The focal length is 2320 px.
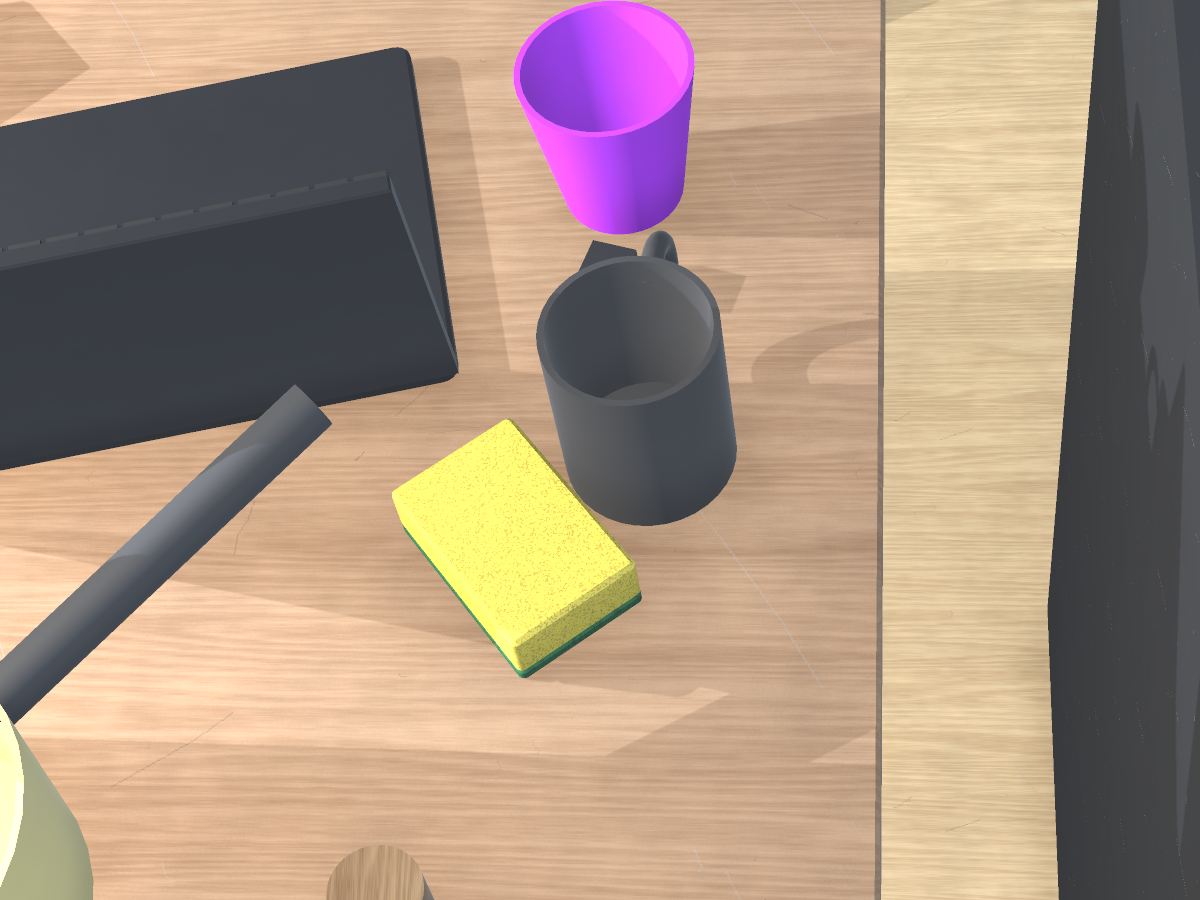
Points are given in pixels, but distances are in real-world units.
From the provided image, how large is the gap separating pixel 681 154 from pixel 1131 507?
11.66 inches

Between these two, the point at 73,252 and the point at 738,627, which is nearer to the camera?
the point at 73,252

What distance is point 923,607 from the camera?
197.8 centimetres

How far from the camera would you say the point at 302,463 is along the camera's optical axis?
104.9cm

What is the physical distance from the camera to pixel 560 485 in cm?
98.8

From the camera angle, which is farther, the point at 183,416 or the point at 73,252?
the point at 183,416

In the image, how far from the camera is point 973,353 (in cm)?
211.6

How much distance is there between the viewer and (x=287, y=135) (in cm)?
114.3

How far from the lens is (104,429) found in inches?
41.04

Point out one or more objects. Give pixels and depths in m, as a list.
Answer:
- mug (637, 355): 1.028 m
- cup (610, 91): 1.103 m

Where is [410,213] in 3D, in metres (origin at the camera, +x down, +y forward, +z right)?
(-0.113, 1.106, -0.090)

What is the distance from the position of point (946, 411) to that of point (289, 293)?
122.0 centimetres

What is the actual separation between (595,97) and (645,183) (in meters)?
0.065

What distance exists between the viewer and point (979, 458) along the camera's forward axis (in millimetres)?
2053

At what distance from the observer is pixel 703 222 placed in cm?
109.7

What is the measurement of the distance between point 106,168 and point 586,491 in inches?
12.50

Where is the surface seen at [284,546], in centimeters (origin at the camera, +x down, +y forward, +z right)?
(4.3, 102.5, -14.0)

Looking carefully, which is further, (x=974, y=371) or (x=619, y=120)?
(x=974, y=371)
